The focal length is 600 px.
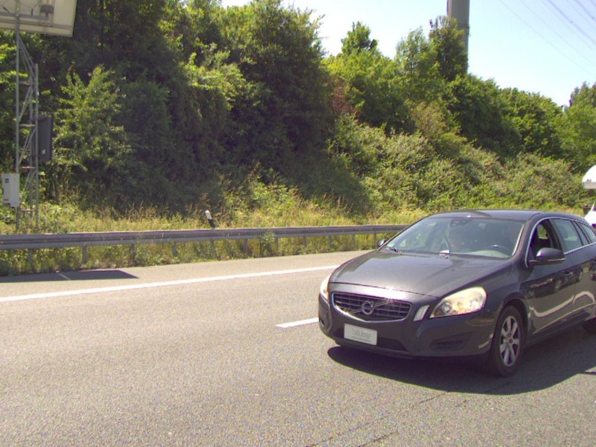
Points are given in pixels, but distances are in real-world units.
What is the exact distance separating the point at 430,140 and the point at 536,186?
9.99 meters

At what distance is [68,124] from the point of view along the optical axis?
1915cm

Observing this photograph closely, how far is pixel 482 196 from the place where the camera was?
1459 inches

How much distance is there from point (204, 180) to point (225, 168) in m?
1.77

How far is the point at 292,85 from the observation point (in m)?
27.7

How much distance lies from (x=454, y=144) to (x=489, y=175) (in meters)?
2.91

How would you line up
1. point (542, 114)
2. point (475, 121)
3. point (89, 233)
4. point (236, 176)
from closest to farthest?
point (89, 233), point (236, 176), point (475, 121), point (542, 114)

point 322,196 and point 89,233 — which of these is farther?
point 322,196

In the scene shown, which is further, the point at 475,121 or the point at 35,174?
the point at 475,121

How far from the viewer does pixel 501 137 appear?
53.1 meters

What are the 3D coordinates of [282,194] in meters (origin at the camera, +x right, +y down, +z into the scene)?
(-0.67, -1.15, 24.27)

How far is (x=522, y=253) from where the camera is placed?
6.23m

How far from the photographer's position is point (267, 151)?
2606cm

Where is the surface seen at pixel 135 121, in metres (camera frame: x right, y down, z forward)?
(-5.58, -3.38, 19.88)

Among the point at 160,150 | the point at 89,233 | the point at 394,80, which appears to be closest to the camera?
the point at 89,233

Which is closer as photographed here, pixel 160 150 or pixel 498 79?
pixel 160 150

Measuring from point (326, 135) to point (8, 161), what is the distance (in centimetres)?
2086

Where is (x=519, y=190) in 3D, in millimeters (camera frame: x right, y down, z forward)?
(14180, -2121, 41654)

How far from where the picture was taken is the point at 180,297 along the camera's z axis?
908cm

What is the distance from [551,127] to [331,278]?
56.9 meters

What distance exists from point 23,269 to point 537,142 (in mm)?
50325

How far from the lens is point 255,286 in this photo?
34.9 ft

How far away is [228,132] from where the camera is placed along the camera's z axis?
985 inches
